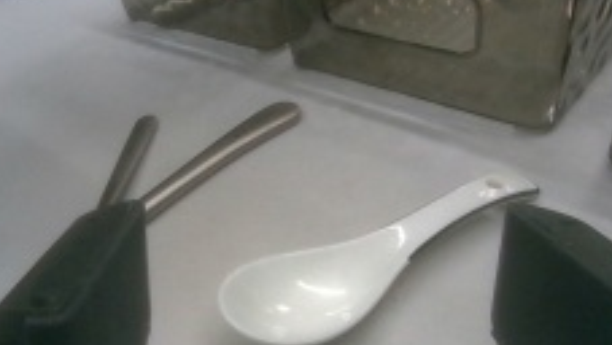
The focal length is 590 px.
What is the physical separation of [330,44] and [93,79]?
15.8 centimetres

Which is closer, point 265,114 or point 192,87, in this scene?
point 265,114

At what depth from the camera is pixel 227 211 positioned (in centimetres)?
25.5

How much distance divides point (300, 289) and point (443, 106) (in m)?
0.135

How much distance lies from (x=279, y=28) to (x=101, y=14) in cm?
17.6

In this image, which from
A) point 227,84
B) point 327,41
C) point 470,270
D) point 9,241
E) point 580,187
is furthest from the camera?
point 227,84

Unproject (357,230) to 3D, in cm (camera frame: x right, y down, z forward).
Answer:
(2.0, 2.3, 23.6)

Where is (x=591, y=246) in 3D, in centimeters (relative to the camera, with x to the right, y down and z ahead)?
(4.0, 1.0, 8.4)

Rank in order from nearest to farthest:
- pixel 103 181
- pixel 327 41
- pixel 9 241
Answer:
pixel 9 241
pixel 103 181
pixel 327 41

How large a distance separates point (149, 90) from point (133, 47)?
2.56 inches

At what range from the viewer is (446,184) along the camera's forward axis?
0.250m

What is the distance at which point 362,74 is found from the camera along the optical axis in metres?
0.311

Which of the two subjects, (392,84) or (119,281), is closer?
(119,281)

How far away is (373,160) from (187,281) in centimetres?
10.0

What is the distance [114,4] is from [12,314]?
43.8cm

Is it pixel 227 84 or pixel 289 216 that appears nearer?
pixel 289 216

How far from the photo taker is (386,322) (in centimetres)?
20.1

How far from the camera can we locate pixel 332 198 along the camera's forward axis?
0.829 ft

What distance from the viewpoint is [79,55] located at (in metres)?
0.399

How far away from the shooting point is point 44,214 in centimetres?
27.1

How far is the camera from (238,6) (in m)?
0.350

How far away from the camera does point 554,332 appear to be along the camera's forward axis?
8.5cm

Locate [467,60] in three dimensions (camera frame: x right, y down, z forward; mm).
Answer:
(71, -49, 266)
